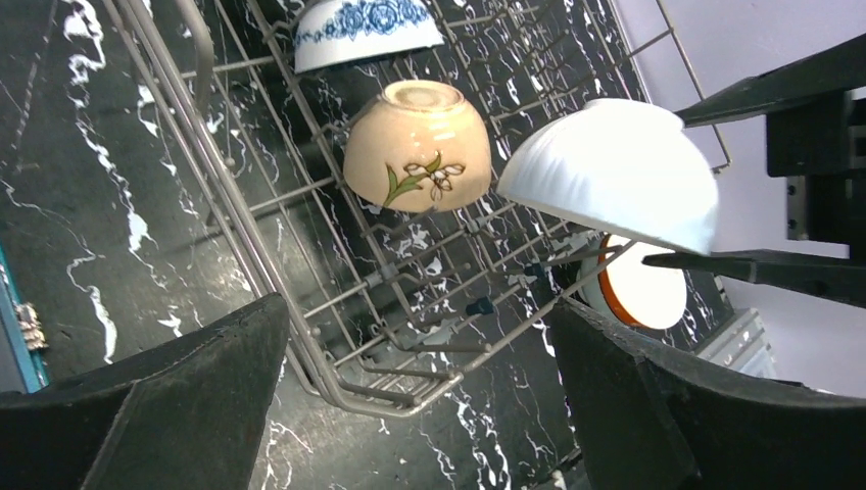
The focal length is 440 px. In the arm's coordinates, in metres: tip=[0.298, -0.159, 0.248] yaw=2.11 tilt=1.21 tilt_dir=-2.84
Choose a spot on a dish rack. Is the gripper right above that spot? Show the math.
Dish rack: at (368, 370)
Going straight down, the gripper lands at: (264, 338)
Gap right in the picture ≈ 0.087 m
Gap up in the picture ≈ -0.023 m
Picture right, in the arm's axes = (cos(yaw), sin(yaw)) = (cos(2.11), sin(2.11)) = (-0.513, 0.858)
Picture up, in the arm's axes = (-sin(yaw), cos(yaw)) = (-0.858, -0.513)
Move = gap right × picture right + gap up × picture up = 0.087 × (-0.513, 0.858) + (-0.023) × (-0.858, -0.513) = (-0.025, 0.086) m
New position = tip + move = (0.298, -0.159) + (-0.025, 0.086) = (0.273, -0.073) m
Distance to move = √((-0.025)² + 0.086²) = 0.090 m
Lined up (within 0.02 m)? 0.090 ≥ 0.02, so no
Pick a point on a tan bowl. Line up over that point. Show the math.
Tan bowl: at (416, 165)
Going straight down, the gripper lands at: (264, 338)
Gap right in the picture ≈ 0.059 m
Gap up in the picture ≈ 0.109 m
Picture right, in the arm's axes = (cos(yaw), sin(yaw)) = (cos(2.11), sin(2.11)) = (-0.513, 0.858)
Picture up, in the arm's axes = (-sin(yaw), cos(yaw)) = (-0.858, -0.513)
Move = gap right × picture right + gap up × picture up = 0.059 × (-0.513, 0.858) + 0.109 × (-0.858, -0.513) = (-0.124, -0.005) m
New position = tip + move = (0.298, -0.159) + (-0.124, -0.005) = (0.174, -0.164) m
Distance to move = √((-0.124)² + (-0.005)²) = 0.124 m
Lined up before the move (within 0.02 m)? 0.124 ≥ 0.02, so no
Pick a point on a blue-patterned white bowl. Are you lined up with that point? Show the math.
Blue-patterned white bowl: at (350, 30)
Going straight down, the gripper lands at: (264, 338)
Gap right in the picture ≈ 0.008 m
Gap up in the picture ≈ 0.193 m
Picture right, in the arm's axes = (cos(yaw), sin(yaw)) = (cos(2.11), sin(2.11)) = (-0.513, 0.858)
Picture up, in the arm's axes = (-sin(yaw), cos(yaw)) = (-0.858, -0.513)
Move = gap right × picture right + gap up × picture up = 0.008 × (-0.513, 0.858) + 0.193 × (-0.858, -0.513) = (-0.170, -0.092) m
New position = tip + move = (0.298, -0.159) + (-0.170, -0.092) = (0.128, -0.251) m
Distance to move = √((-0.170)² + (-0.092)²) = 0.193 m
Lined up (within 0.02 m)? 0.193 ≥ 0.02, so no
